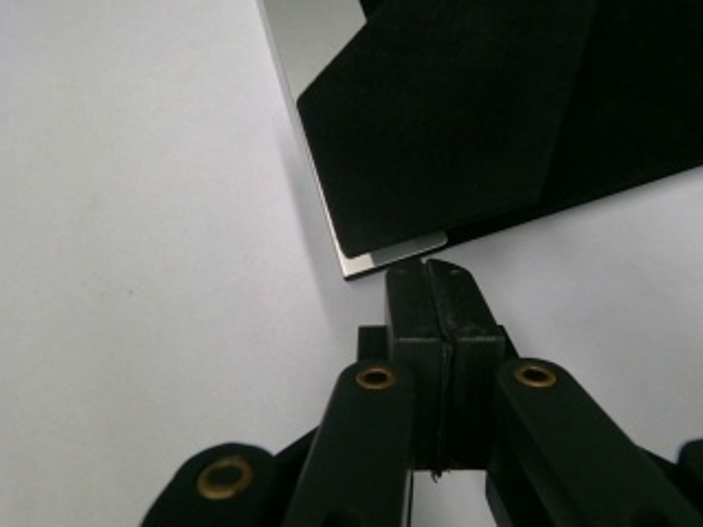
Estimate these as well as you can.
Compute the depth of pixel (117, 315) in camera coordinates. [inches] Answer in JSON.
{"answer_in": 5.5}
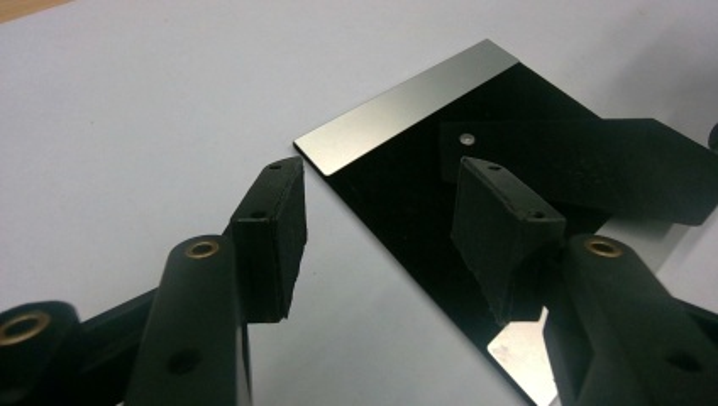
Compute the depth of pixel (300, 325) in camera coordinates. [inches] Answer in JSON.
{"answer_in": 5.8}
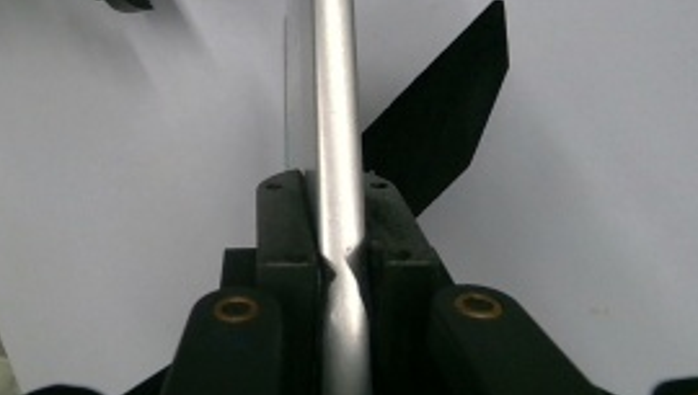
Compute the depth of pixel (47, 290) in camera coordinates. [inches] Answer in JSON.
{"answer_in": 10.3}
